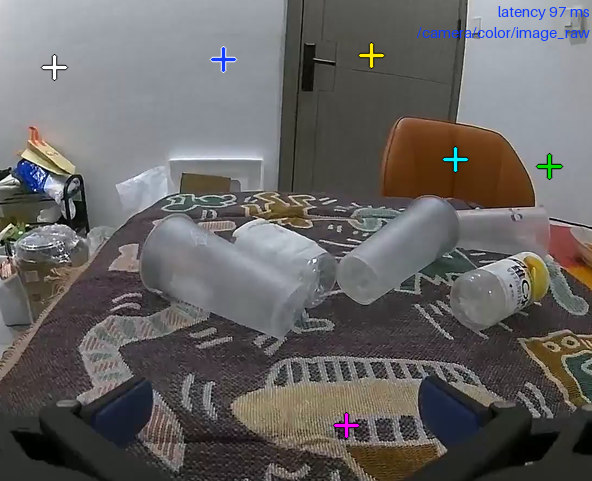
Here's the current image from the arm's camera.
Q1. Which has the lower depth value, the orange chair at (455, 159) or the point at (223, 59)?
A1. orange chair at (455, 159)

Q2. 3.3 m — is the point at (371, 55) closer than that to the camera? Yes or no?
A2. yes

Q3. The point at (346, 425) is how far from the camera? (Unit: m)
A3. 0.26

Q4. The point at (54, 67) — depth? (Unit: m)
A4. 1.58

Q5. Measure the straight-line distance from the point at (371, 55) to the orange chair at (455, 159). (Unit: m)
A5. 0.96

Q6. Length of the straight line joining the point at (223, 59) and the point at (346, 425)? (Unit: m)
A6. 1.75

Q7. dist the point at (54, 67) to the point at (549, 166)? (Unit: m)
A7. 2.14

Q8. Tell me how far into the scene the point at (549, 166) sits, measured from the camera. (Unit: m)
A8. 1.19

